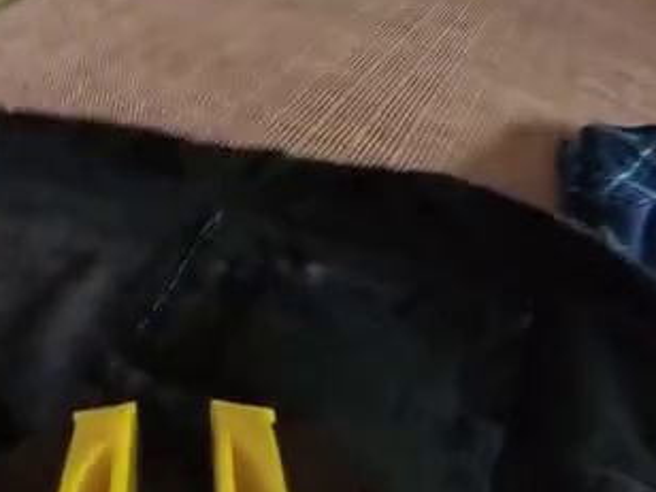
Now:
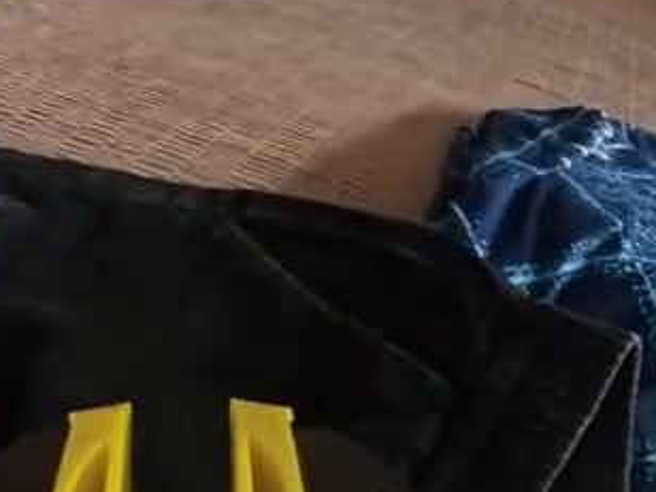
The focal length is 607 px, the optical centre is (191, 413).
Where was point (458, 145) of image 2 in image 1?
[566, 160]
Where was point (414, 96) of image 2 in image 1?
[509, 107]
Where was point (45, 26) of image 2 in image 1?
[127, 17]
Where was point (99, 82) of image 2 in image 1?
[208, 79]
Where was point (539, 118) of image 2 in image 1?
[631, 136]
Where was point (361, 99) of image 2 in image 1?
[464, 108]
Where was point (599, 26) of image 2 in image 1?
[635, 29]
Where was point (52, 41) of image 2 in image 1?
[140, 34]
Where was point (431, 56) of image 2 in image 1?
[508, 63]
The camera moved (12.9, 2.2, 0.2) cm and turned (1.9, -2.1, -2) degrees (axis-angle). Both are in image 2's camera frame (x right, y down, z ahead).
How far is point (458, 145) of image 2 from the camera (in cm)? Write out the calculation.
Same point in image 1: (566, 160)
Lens distortion: too large to triangulate
Estimated depth ≈ 42.1 cm
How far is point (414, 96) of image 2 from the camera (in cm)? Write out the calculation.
Same point in image 1: (509, 107)
Lens distortion: too large to triangulate
Estimated depth ≈ 49.1 cm
